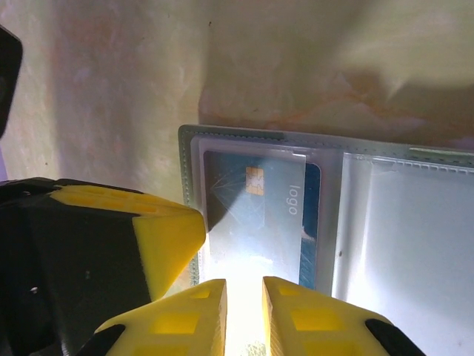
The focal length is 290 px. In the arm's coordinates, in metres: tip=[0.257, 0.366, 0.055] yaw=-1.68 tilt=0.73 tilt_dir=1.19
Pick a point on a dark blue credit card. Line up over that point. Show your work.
Dark blue credit card: at (262, 199)
Spot straight below the gripper: (289, 257)
Error right in the picture ≈ -0.011 m
Error up in the picture ≈ 0.022 m
Picture right, in the arm's axes = (cos(yaw), sin(yaw)) = (cos(-1.68), sin(-1.68)) = (-0.109, -0.994)
Picture up, in the arm's axes = (-sin(yaw), cos(yaw)) = (0.994, -0.109)
Move = error right · picture right + error up · picture up = -0.011 · (-0.109, -0.994) + 0.022 · (0.994, -0.109) = (0.023, 0.009) m
Target = tip + move = (0.257, 0.366) + (0.023, 0.009) = (0.280, 0.375) m
Distance to move = √(0.023² + 0.009²) = 0.025 m
Lined up already (within 0.02 m)? 0.025 ≥ 0.02, so no
